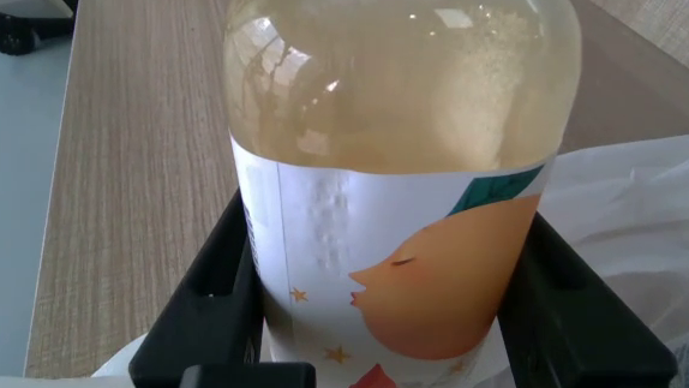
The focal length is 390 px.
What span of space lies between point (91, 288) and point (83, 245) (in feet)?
0.092

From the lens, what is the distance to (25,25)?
120.1 cm

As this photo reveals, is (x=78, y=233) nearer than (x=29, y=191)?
Yes

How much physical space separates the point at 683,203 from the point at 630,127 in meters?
0.052

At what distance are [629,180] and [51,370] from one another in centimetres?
29.0

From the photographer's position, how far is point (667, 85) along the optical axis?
246mm

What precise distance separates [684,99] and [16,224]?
1124 mm

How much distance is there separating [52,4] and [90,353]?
57.58 inches

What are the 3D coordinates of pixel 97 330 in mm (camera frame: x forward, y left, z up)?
(184, 119, -66)

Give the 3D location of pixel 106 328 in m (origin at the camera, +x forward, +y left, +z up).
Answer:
(0.184, 0.115, -0.065)

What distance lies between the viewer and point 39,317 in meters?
0.187

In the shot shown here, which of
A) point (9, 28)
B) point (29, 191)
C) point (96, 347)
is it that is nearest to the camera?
point (96, 347)

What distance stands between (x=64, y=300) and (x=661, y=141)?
31.7 centimetres

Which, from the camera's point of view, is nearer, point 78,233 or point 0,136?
point 78,233

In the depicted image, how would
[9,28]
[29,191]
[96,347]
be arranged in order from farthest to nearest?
[9,28] > [29,191] > [96,347]

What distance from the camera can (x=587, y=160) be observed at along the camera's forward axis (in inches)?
7.88

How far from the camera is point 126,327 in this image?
0.604 feet

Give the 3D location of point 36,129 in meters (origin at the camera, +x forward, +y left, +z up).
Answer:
(1.015, 0.823, 0.174)

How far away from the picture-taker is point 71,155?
0.810 ft

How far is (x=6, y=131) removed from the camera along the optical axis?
3.294 ft

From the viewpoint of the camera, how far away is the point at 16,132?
1.003 meters

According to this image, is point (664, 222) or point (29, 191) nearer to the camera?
point (664, 222)

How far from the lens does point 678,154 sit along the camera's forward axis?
20.1 centimetres
